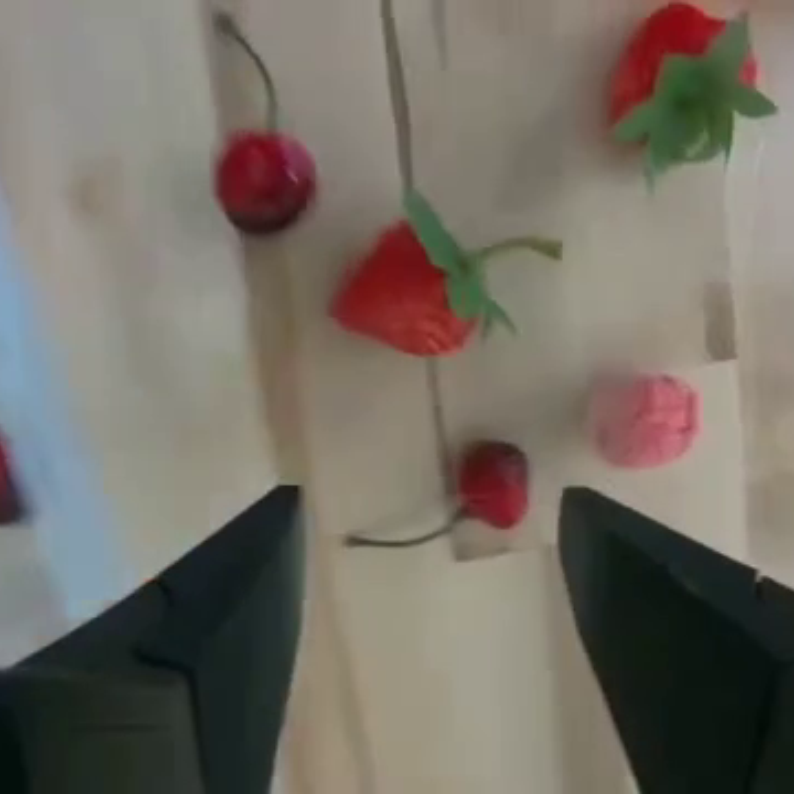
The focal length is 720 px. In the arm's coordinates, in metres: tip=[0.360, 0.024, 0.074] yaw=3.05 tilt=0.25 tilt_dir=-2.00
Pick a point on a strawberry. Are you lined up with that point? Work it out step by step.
Strawberry: at (420, 298)
Going straight down, the gripper lands at: (398, 431)
Offset right in the picture ≈ 0.001 m
Offset up in the picture ≈ 0.034 m
Picture right, in the arm's axes = (cos(yaw), sin(yaw)) = (cos(3.05), sin(3.05)) = (-0.996, 0.091)
Picture up, in the arm's axes = (-sin(yaw), cos(yaw)) = (-0.091, -0.996)
Move = offset right * picture right + offset up * picture up = 0.001 * (-0.996, 0.091) + 0.034 * (-0.091, -0.996) = (-0.004, -0.034) m
Target = tip + move = (0.360, 0.024) + (-0.004, -0.034) = (0.356, -0.010) m
Distance to move = sqrt((-0.004)^2 + (-0.034)^2) = 0.034 m
Lined up (within 0.02 m)? 0.034 >= 0.02, so no
